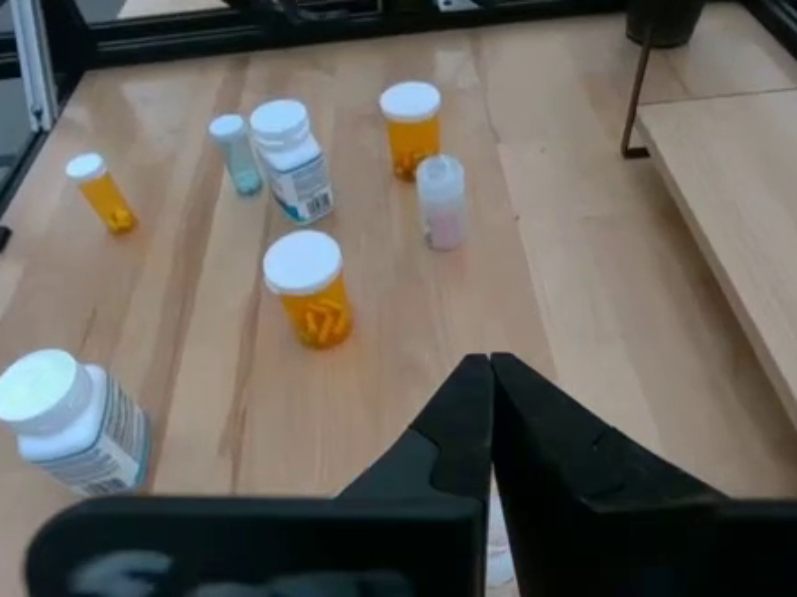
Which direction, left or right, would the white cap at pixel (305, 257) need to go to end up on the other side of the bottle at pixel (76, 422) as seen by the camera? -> left
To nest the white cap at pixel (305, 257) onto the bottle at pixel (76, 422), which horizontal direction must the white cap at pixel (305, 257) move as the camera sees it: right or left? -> left
